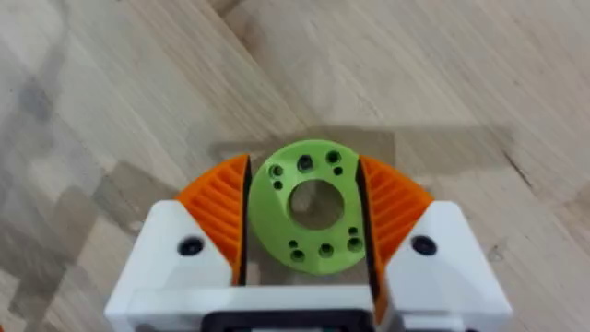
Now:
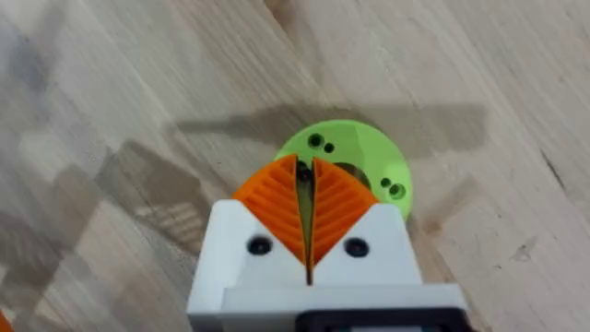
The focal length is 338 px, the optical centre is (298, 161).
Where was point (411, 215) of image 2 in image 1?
hidden
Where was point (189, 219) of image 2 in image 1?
hidden
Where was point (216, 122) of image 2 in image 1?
[195, 140]
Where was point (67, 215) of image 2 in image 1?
[69, 230]
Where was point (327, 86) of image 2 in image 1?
[293, 102]
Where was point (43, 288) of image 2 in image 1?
[50, 297]
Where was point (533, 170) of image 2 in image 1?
[497, 170]
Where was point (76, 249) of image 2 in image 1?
[77, 261]
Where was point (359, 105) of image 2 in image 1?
[324, 118]
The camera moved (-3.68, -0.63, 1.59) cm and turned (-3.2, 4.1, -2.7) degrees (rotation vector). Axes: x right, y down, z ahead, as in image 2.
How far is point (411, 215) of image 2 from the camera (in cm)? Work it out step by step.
Same point in image 1: hidden, so can't triangulate
Depth by eye ≈ 22.6 cm
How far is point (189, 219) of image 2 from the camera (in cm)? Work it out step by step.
Same point in image 1: hidden, so can't triangulate
Depth by eye ≈ 22.8 cm
